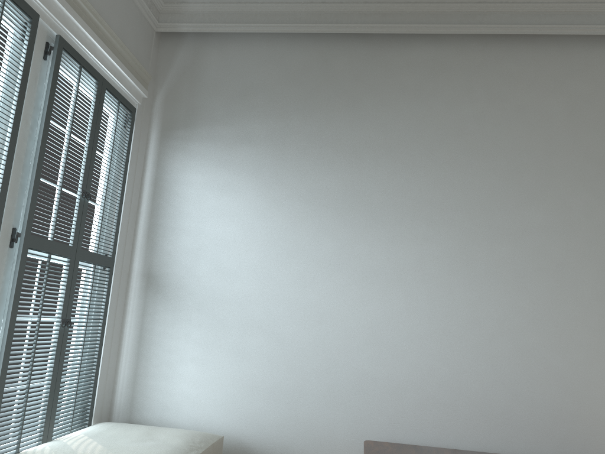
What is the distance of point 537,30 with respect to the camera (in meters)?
3.28

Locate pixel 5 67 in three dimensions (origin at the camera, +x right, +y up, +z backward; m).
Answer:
(-1.28, 0.68, -2.25)

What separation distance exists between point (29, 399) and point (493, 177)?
9.20 feet

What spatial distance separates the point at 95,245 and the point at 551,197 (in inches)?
108

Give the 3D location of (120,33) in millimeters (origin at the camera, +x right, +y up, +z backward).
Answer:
(-1088, 1152, -3128)

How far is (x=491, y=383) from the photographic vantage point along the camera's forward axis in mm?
3011

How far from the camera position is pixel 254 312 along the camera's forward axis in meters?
3.24

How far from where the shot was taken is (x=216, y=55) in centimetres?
361

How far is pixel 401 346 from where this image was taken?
3.11m

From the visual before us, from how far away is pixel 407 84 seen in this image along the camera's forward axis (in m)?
3.42

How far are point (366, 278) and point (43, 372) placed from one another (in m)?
1.81

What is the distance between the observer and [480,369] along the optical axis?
9.95ft

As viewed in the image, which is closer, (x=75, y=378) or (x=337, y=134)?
(x=75, y=378)

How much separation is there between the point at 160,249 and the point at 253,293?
0.68m

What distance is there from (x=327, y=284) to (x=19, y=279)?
5.50 feet

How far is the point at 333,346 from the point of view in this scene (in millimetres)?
3152

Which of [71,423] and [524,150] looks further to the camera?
[524,150]

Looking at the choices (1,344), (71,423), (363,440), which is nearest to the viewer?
(1,344)

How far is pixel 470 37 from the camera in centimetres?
343

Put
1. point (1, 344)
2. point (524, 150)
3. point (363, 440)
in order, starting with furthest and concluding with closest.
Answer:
point (524, 150) > point (363, 440) > point (1, 344)

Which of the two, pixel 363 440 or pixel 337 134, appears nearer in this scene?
pixel 363 440

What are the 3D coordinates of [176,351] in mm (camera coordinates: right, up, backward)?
(-780, -772, -3254)

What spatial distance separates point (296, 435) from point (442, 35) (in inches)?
106
